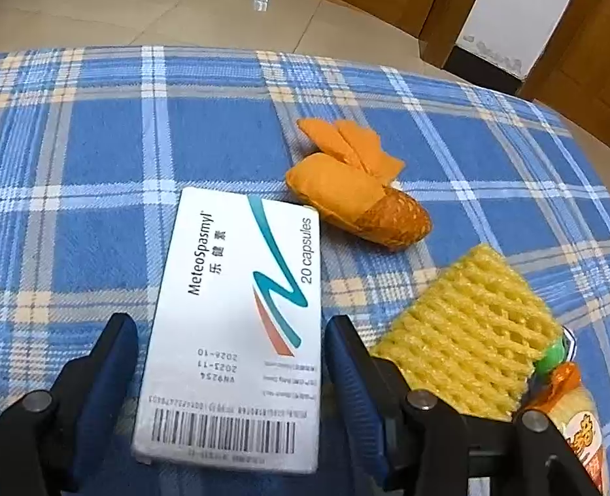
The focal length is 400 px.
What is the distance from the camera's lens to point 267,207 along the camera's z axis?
137 millimetres

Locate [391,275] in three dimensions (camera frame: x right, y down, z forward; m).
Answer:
(0.035, 0.011, 0.162)

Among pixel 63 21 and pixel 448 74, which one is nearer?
pixel 63 21

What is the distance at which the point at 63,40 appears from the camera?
1.032 metres

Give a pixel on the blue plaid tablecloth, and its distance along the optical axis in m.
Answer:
(83, 153), 0.151 m

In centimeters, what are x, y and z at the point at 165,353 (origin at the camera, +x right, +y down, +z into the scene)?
(-3.7, 2.9, 10.1)

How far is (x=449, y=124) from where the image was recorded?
23.6cm

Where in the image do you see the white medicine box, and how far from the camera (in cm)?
[237, 330], 11.1 cm

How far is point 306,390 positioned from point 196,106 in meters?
0.143

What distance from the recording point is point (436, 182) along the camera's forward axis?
0.659 feet

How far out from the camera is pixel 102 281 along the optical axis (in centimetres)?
12.6

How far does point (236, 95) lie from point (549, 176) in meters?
0.218

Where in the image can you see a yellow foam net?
(469, 343)

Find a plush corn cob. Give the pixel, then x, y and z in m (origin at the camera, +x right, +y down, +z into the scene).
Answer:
(361, 195), at (0.021, -0.018, 0.144)

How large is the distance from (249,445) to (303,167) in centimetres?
10.0

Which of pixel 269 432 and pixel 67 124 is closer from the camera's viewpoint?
pixel 269 432

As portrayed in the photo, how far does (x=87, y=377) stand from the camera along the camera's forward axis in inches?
3.12

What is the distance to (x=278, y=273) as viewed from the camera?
0.411ft

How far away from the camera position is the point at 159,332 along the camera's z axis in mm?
103

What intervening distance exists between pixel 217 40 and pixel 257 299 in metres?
1.322
